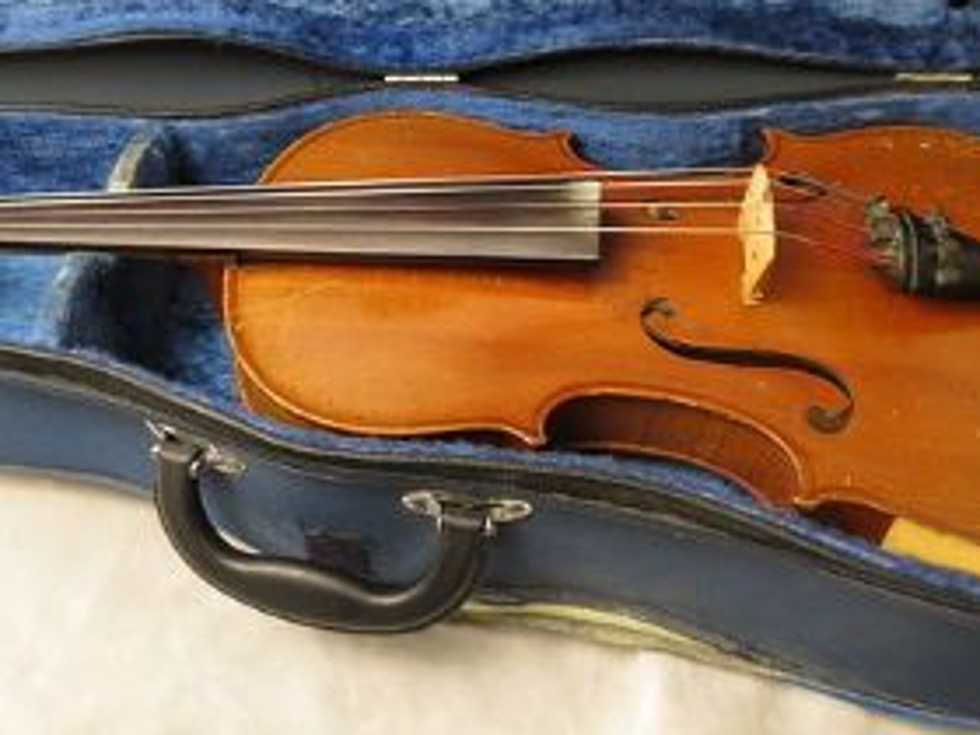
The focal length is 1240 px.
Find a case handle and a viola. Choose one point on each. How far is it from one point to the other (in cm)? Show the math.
Case handle: at (323, 582), depth: about 44.7 cm
Viola: at (645, 313), depth: about 48.2 cm
Difference in the image plane: about 15.5 cm
Depth difference = 48.2 - 44.7 = 3.5 cm
Total distance = sqrt(difference in the image plane^2 + depth difference^2) = sqrt(15.5^2 + 3.5^2) = 15.9 cm
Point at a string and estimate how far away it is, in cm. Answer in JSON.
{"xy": [418, 232], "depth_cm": 49.4}
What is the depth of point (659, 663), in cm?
52.7
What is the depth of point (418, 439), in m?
0.465
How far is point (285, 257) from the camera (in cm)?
49.6
